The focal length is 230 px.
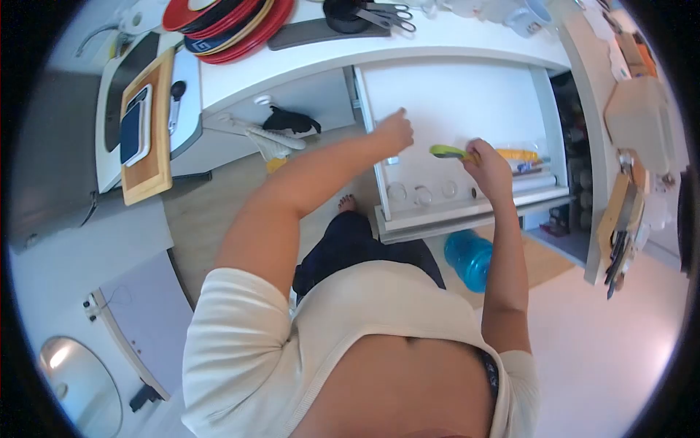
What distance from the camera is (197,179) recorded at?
47.01 inches

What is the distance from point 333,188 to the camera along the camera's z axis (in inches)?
12.01

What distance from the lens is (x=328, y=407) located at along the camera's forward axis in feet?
0.388

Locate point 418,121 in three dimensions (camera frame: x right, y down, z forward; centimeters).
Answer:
(16.0, -24.1, 48.2)

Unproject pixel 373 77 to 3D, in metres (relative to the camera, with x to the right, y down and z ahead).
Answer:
(0.052, -0.338, 0.446)

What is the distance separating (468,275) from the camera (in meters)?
0.947

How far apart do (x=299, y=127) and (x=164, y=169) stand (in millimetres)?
448

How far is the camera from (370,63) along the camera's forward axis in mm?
430

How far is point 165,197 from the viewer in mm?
1136

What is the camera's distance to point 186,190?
118.5 cm

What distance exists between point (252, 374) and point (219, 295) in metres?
0.064

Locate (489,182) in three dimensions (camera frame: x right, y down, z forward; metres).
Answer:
(0.225, -0.064, 0.313)

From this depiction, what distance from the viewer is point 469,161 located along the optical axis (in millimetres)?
357

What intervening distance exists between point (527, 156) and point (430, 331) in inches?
21.25

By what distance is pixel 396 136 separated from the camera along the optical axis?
1.262ft
